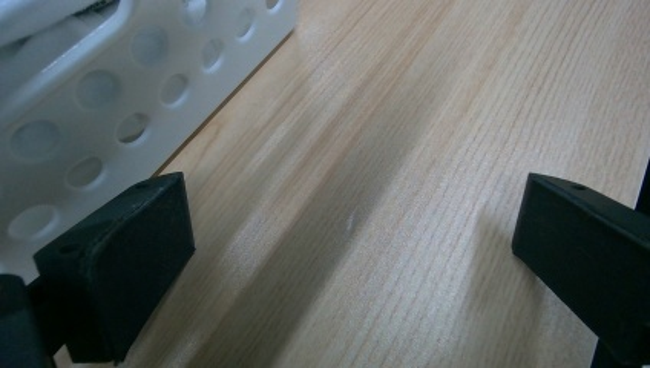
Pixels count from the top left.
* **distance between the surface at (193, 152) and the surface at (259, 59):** 4.1 cm.
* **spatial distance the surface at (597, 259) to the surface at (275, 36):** 11.3 cm.
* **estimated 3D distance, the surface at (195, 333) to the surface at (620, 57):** 17.7 cm.
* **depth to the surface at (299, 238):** 9.8 cm.
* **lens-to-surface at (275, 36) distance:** 11.9 cm.
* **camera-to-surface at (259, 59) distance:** 11.9 cm.
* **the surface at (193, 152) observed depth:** 10.9 cm.
